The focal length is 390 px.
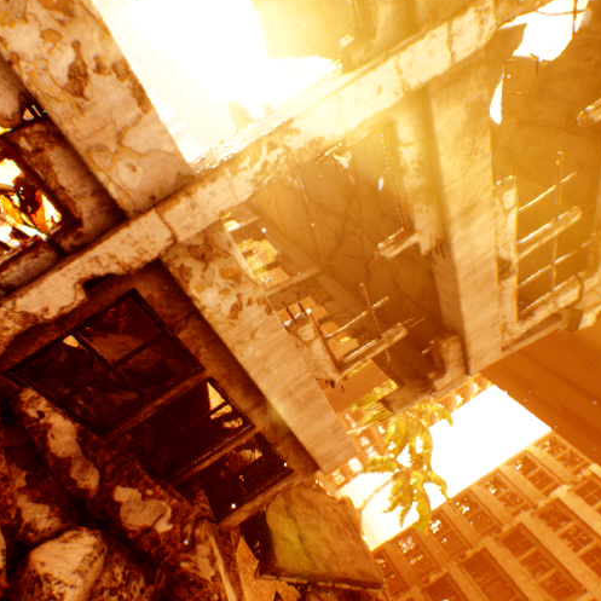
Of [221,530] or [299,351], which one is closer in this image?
[299,351]

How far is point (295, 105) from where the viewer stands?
367cm

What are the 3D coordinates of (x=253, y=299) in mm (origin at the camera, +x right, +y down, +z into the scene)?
(-525, -2, 4194)

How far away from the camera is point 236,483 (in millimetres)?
6664

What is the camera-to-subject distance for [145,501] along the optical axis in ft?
12.3

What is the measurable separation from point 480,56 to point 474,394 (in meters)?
61.0

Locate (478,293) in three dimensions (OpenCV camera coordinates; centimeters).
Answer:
(253, -8, 584)

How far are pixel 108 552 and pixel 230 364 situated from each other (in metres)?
2.30

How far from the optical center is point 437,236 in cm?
507

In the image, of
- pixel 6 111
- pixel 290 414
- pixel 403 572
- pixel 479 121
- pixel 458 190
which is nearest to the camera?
pixel 6 111

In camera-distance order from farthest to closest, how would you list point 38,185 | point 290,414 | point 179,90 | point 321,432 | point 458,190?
point 179,90
point 321,432
point 290,414
point 458,190
point 38,185

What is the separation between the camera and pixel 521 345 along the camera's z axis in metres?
8.02

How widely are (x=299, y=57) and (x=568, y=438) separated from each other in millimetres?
26733

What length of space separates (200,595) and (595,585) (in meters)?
29.9

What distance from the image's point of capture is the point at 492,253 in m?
5.55

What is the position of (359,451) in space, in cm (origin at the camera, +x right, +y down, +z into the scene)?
(797, 2078, 5231)

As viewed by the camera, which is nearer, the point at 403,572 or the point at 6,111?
the point at 6,111

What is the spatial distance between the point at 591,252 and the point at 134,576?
805cm

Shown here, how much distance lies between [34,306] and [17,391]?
1.12m

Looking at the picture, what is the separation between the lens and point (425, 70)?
3791 millimetres

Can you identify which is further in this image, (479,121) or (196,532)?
(196,532)

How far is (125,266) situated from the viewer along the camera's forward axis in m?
3.35

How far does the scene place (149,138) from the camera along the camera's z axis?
3072 mm
